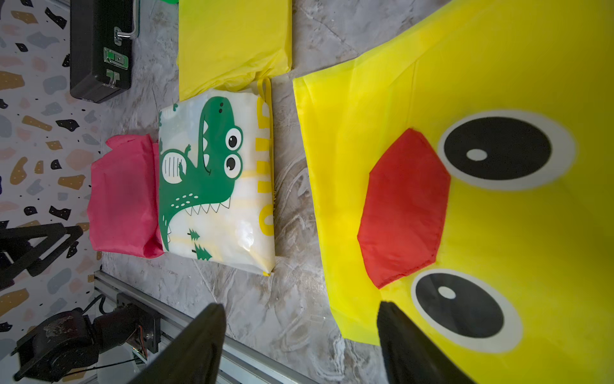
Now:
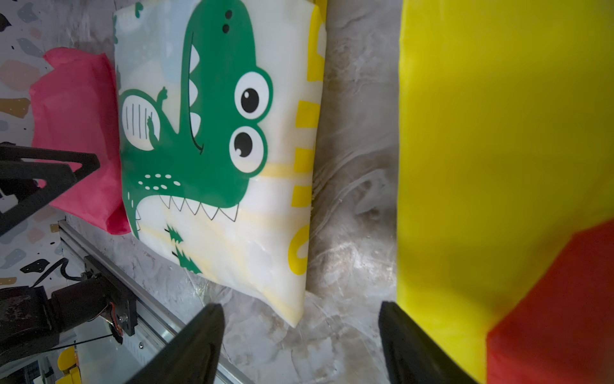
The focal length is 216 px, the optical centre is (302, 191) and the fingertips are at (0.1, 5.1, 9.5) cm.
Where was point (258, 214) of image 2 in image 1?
[241, 199]
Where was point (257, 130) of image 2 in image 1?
[237, 155]
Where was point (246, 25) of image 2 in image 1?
[229, 108]
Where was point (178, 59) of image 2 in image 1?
[197, 128]
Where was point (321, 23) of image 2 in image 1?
[263, 102]
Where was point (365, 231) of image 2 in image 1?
[304, 205]
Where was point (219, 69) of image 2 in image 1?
[217, 129]
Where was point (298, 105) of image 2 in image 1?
[255, 140]
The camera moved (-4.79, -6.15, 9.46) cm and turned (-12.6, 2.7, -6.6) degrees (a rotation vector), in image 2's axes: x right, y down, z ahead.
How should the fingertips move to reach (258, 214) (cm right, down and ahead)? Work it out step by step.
In image 1: (241, 199)
Lens distortion: small
With the camera's turn undone = (241, 199) rotated by (12.6, -2.7, 6.6) degrees = (231, 143)
Shift in y = 143 - 214 = -71 px
Pixels from centre = 143 - 191 = -48 px
Depth = (focal length * move down - pixels from centre * move ahead) / shift = (216 * (-6.15) - (-48) * 9.46) / (-71) = (-1328.4 - (-454.08)) / (-71) = -874.32 / (-71) = 12.3 cm
Right of the camera = (x - centre x) * depth / focal length = (258 - 302) * 12.3 / 216 = -2.5 cm
Down from the camera = (y - centre y) * depth / focal length = (214 - 191) * 12.3 / 216 = 1.3 cm
From the fingertips = (right, down, depth) - fingertips = (-2.5, 1.3, 12.3) - (0.1, 5.1, 9.5) = (-2.6, -3.8, 2.8) cm
Would closing now pinch that exact spot? no
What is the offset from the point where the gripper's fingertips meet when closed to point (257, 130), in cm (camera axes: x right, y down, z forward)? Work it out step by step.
In image 1: (237, 155)
Lens distortion: small
With the camera's turn undone = (237, 155) rotated by (12.6, -2.7, 6.6) degrees = (229, 94)
Shift in y = 94 - 130 = -36 px
Pixels from centre = 94 - 191 = -97 px
Depth = (focal length * move down - pixels from centre * move ahead) / shift = (216 * (-6.15) - (-97) * 9.46) / (-36) = (-1328.4 - (-917.62)) / (-36) = -410.78 / (-36) = 11.4 cm
Right of the camera ≈ -2.4 cm
Down from the camera ≈ -3.0 cm
From the fingertips = (right, down, depth) - fingertips = (-2.4, -3.0, 11.4) - (0.1, 5.1, 9.5) = (-2.5, -8.1, 1.9) cm
Would closing now pinch that exact spot? no
